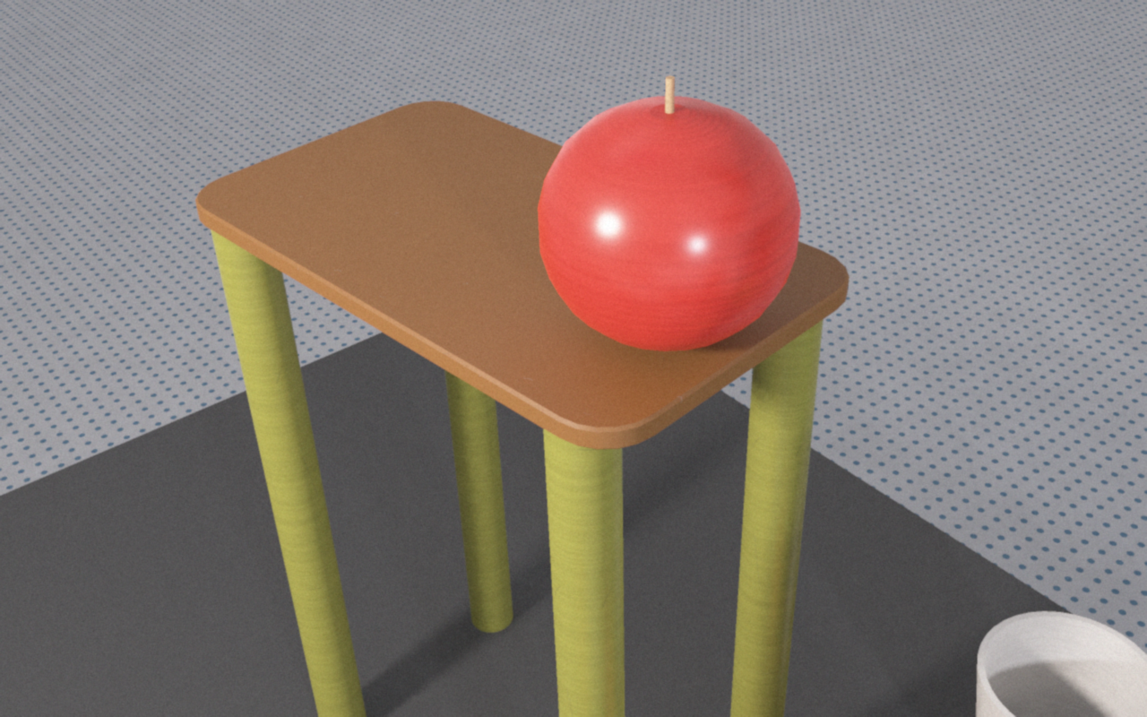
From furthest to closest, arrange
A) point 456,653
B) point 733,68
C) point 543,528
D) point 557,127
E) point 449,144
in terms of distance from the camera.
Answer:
point 733,68, point 557,127, point 543,528, point 456,653, point 449,144

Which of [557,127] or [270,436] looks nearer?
[270,436]

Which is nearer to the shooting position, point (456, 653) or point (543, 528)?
point (456, 653)

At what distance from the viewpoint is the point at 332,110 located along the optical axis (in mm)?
3000

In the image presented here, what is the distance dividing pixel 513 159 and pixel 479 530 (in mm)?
231

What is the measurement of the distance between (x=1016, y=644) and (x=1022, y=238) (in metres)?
1.967

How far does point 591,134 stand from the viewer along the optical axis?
1.171 ft

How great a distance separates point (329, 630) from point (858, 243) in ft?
6.434

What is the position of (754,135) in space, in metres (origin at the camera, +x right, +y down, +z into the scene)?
(0.051, -0.063, 0.355)

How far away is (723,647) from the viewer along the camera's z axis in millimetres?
683

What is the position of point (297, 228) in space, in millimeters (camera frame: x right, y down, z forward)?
(-100, -47, 455)

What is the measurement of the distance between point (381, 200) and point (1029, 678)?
0.377m

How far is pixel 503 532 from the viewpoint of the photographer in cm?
66.4

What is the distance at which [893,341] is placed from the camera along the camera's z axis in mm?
2130

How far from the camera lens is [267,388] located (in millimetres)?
511

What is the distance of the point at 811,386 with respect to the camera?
1.464 feet

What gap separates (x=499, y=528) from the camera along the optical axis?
0.659 metres

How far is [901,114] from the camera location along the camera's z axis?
288.5 cm

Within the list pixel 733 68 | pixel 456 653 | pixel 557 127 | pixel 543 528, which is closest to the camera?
pixel 456 653

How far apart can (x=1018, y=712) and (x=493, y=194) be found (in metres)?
0.360

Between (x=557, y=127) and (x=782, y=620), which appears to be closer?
(x=782, y=620)

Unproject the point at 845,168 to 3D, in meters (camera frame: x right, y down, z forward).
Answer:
(0.578, -0.403, 2.666)

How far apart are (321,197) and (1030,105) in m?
2.740
